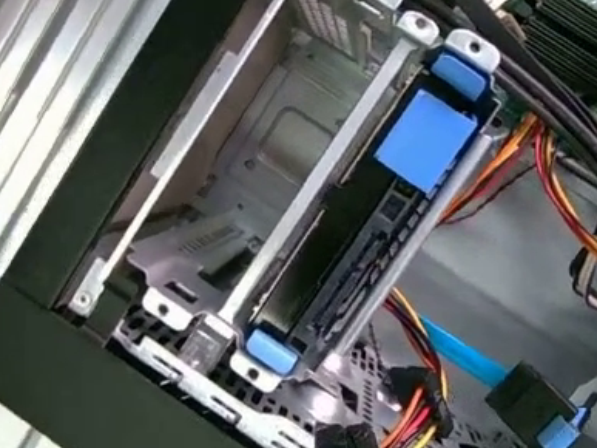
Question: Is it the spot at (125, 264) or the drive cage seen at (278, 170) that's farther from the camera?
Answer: The drive cage seen at (278, 170)

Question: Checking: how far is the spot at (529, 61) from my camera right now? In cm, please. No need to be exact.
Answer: 25 centimetres

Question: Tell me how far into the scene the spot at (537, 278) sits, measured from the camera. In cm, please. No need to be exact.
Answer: 34 centimetres

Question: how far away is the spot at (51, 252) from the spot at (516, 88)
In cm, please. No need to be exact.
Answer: 19 centimetres

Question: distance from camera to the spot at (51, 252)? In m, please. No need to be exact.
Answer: 0.19 metres

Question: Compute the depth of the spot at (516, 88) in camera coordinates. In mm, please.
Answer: 249 millimetres

